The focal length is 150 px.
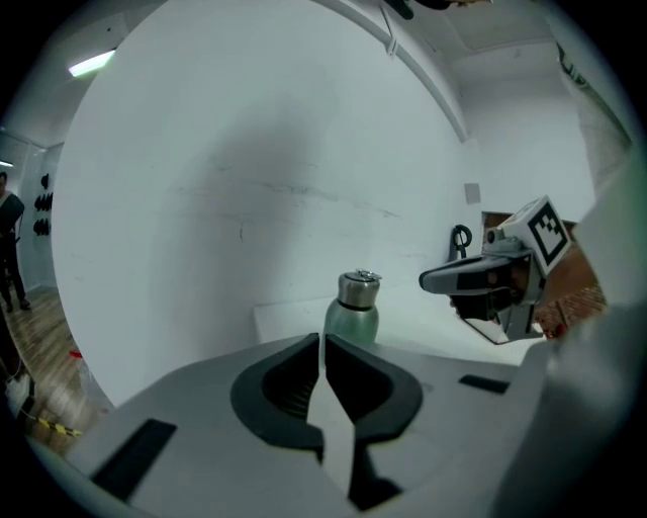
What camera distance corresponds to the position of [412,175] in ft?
1.890

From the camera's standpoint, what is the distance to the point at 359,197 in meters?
0.441

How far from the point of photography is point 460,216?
3.520ft

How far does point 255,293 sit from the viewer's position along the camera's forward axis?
13.20 inches

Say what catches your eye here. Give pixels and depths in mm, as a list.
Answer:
- travel cup (350, 326): 172 mm

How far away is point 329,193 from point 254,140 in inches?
8.79

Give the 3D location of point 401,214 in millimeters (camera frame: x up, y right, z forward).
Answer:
(181, 320, 566)

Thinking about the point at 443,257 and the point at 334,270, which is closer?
the point at 334,270

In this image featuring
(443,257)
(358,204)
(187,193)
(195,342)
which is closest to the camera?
(187,193)

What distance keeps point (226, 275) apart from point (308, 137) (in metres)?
0.389

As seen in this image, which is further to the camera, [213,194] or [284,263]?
[284,263]

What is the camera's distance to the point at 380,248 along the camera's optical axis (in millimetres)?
529

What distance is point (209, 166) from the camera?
23.8 centimetres

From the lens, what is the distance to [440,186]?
75.4cm

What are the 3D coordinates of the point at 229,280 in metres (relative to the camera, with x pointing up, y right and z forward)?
(-0.047, -0.203, 0.302)

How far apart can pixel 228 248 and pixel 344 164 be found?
14.70 inches

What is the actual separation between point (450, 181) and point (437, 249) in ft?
1.815

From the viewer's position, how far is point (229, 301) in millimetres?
308
